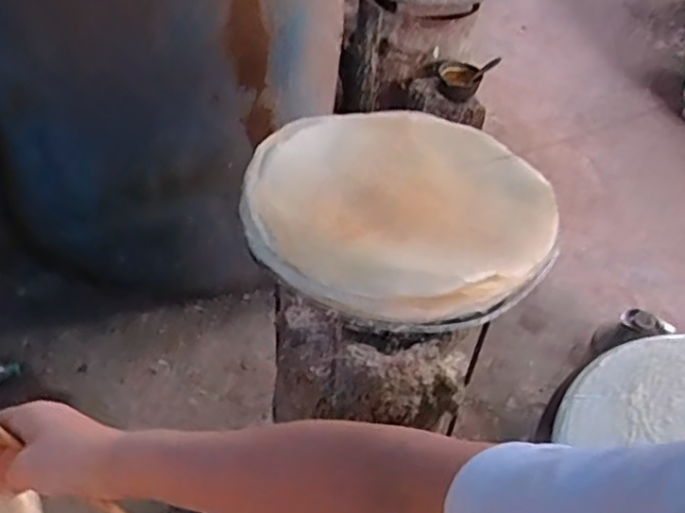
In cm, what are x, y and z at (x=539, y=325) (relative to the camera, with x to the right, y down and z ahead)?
(54.6, 19.2, 192.9)

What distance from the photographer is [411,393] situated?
3.055 ft

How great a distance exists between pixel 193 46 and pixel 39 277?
2.400 ft

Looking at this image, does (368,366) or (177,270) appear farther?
(177,270)

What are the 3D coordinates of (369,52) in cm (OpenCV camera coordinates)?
(8.4, -62.2, 213.3)

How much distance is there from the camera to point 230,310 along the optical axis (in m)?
1.849

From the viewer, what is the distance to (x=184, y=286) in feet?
5.987

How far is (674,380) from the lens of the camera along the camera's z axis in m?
0.713

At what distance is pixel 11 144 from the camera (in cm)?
164.8

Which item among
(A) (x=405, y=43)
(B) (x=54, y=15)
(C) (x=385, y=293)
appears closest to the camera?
(C) (x=385, y=293)

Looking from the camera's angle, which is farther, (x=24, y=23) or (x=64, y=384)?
(x=64, y=384)

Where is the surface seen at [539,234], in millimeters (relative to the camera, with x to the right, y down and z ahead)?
(229, -25, 812)

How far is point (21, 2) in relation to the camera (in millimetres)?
1392

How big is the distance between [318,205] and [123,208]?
3.231 feet

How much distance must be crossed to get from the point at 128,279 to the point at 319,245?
1147 mm

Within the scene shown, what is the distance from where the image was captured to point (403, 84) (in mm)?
2119

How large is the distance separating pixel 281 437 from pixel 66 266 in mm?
1479

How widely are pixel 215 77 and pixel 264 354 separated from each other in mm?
677

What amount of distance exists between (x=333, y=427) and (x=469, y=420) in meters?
1.290

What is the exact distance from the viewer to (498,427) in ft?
5.395

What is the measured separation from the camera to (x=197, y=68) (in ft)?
4.850

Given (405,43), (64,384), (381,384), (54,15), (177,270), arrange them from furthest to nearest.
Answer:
1. (405,43)
2. (177,270)
3. (64,384)
4. (54,15)
5. (381,384)

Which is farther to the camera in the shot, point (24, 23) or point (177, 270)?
point (177, 270)
